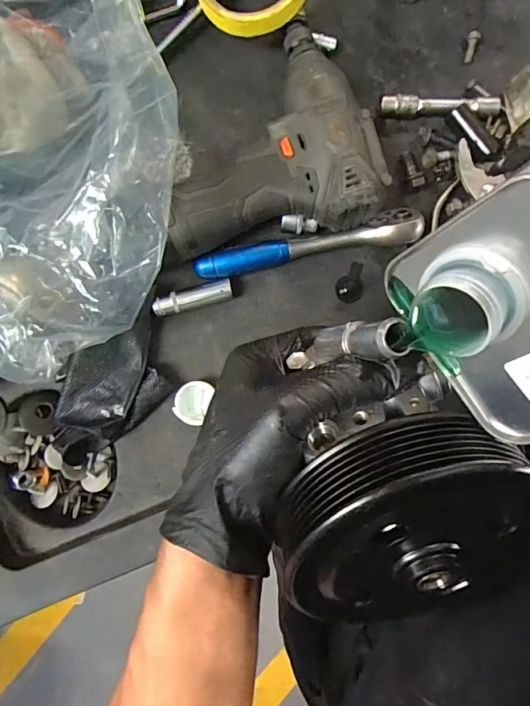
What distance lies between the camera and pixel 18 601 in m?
0.348

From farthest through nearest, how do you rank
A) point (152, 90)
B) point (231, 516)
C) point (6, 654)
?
point (6, 654) → point (152, 90) → point (231, 516)

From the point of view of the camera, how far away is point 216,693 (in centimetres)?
21.8

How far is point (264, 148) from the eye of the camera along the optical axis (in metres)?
0.334

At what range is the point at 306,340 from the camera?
25.5cm

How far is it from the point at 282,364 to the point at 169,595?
12.4 centimetres

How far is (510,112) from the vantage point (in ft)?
1.161

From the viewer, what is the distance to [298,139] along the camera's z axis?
327 mm

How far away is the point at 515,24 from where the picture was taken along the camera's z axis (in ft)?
1.200

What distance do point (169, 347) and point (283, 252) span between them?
12.0 cm

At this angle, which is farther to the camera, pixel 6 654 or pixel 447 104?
pixel 6 654

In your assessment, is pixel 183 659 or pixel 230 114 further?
pixel 230 114

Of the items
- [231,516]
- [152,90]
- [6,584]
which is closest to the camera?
[231,516]

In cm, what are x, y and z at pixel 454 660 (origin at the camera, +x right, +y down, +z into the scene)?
(9.3, 15.2, 22.4)

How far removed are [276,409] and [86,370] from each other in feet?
0.706

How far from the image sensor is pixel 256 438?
19.8 centimetres

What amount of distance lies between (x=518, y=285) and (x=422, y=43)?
0.311 meters

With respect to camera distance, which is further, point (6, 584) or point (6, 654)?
point (6, 654)

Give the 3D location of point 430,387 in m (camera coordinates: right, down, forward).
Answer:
(0.078, 0.016, 0.215)

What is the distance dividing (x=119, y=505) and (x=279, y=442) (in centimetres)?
23.9

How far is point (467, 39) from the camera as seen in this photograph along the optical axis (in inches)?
14.33

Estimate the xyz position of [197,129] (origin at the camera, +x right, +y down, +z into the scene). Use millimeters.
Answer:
(-55, -181, 367)

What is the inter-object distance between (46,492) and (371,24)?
1.544ft
